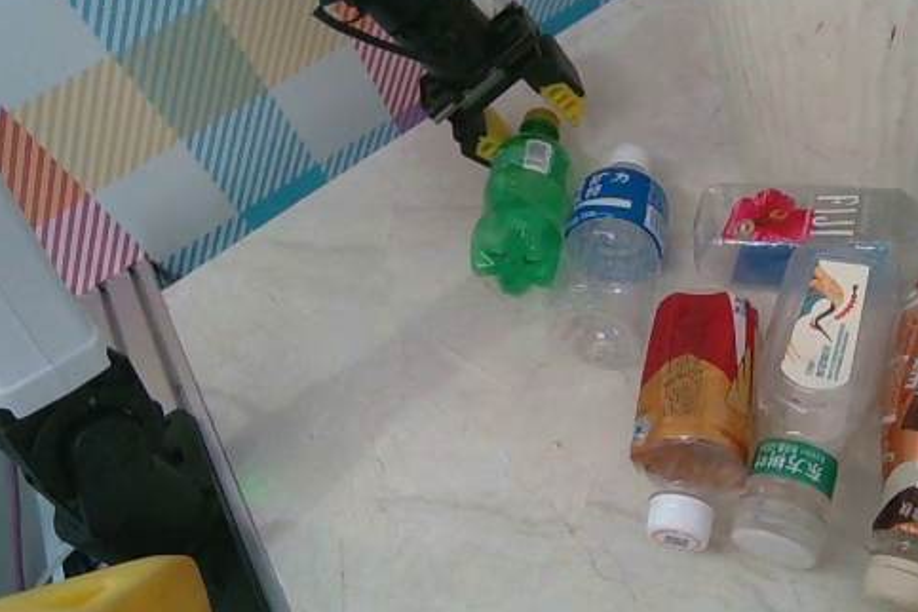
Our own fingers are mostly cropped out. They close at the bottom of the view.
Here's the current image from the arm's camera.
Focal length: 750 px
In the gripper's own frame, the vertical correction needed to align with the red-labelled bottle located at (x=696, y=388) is 12.4 centimeters down.
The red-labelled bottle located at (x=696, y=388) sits 28.3 centimeters from the gripper's fingertips.
